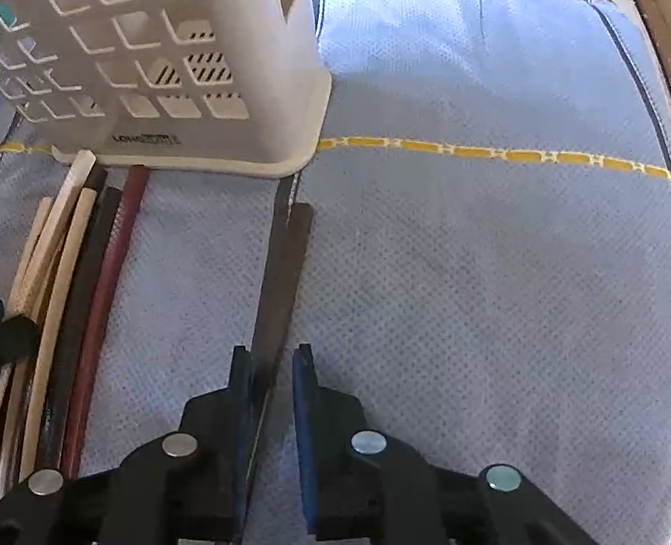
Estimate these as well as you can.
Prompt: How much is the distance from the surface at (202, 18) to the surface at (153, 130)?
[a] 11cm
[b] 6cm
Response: b

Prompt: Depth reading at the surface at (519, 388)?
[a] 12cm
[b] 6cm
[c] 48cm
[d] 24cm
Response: a

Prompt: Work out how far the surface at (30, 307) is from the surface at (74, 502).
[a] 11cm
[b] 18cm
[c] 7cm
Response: a

